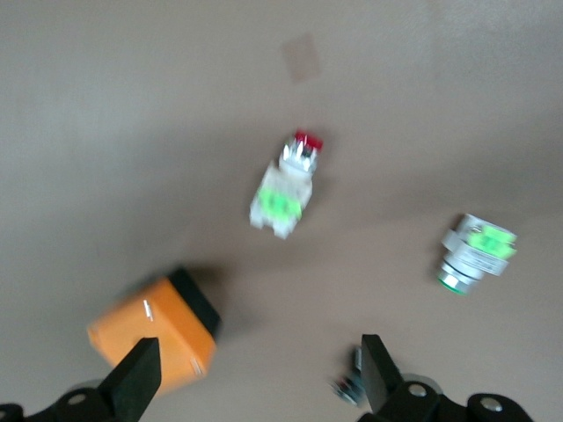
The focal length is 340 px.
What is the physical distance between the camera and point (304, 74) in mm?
253

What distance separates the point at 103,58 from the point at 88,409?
25.1 cm

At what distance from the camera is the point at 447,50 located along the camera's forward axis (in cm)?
24.1

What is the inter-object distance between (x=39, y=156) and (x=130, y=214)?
90mm

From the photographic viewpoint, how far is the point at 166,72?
258 mm

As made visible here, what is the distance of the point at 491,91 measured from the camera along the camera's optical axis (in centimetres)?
24.9

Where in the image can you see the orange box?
(154, 332)

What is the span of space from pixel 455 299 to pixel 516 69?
19.6 centimetres

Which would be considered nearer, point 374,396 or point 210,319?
point 374,396

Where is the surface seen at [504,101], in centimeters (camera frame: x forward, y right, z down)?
(25.1, 16.3, -8.4)

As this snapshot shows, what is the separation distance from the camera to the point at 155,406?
393 mm

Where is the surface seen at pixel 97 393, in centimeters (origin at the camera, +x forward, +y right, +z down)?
(10.7, -6.0, 5.7)

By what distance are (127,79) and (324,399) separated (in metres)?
0.36

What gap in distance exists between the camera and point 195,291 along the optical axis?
32.3 centimetres

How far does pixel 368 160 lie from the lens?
0.27 m

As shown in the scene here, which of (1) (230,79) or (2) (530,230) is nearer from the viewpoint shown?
(1) (230,79)

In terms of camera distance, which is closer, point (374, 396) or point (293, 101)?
point (374, 396)

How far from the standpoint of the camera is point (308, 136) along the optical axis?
0.26 meters
